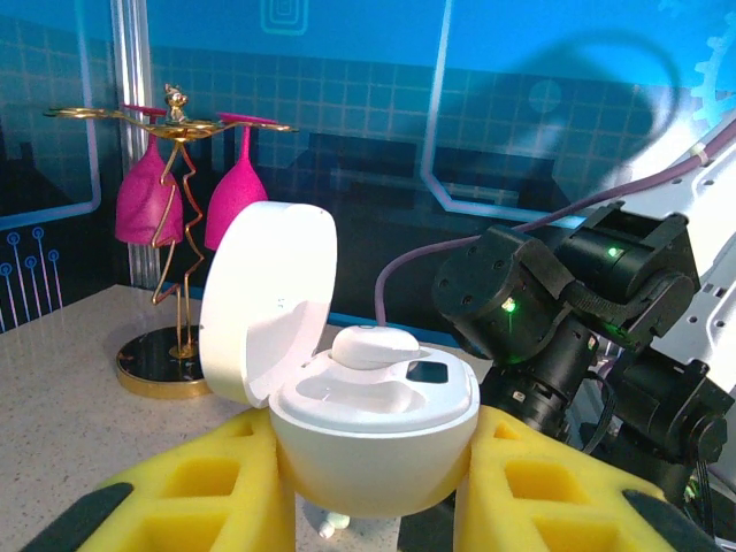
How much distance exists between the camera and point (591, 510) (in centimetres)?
5.9

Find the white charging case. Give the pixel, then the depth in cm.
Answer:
(374, 431), 7.3 cm

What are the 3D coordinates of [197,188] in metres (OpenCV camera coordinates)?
(-0.301, -0.154, 0.787)

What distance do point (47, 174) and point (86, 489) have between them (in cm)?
47.4

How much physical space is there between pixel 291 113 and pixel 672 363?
1.991ft

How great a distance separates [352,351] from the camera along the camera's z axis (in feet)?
0.292

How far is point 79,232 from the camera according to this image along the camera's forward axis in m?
0.708

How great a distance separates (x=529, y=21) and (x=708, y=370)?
19.63 inches

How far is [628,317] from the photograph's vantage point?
26.7 centimetres

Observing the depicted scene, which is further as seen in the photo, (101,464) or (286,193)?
(286,193)

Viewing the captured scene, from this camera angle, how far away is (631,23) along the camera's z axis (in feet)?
1.918

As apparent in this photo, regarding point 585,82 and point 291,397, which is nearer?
point 291,397

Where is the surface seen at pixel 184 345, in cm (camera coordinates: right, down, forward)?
(-23.7, 9.1, 57.7)

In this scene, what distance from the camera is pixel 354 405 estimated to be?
78 mm

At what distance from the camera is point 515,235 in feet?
0.859

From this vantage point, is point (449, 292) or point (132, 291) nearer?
point (449, 292)

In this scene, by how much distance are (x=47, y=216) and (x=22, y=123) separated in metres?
0.131

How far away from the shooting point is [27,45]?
580 millimetres
